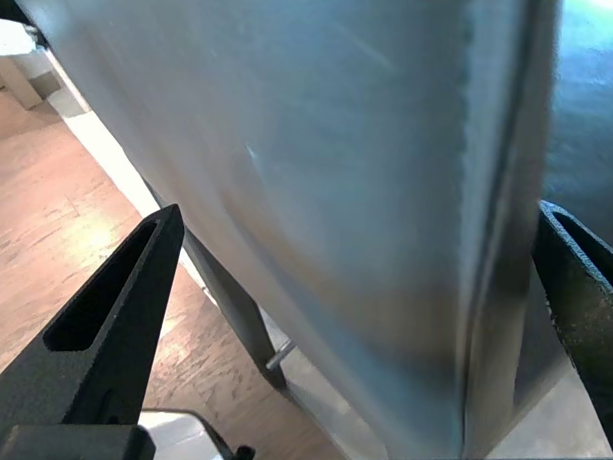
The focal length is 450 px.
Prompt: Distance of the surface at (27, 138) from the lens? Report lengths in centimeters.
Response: 154.8 centimeters from the camera.

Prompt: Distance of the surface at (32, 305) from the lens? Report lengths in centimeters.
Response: 104.7 centimeters from the camera.

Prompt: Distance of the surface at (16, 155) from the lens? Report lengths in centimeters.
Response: 150.3 centimeters from the camera.

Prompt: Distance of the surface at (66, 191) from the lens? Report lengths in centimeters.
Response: 129.6 centimeters from the camera.

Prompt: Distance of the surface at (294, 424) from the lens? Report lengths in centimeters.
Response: 75.2 centimeters from the camera.

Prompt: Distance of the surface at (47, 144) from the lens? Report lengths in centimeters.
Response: 148.3 centimeters from the camera.

